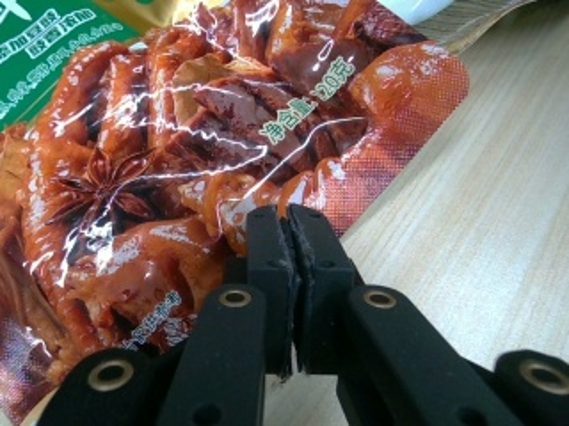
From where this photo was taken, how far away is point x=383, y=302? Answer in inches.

2.8 in.

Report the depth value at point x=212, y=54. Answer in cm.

12.5 cm.

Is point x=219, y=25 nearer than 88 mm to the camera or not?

No.

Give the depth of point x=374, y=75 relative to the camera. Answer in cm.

12.0 cm.

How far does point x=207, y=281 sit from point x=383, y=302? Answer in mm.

49 mm.

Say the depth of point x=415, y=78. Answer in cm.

11.8 cm.

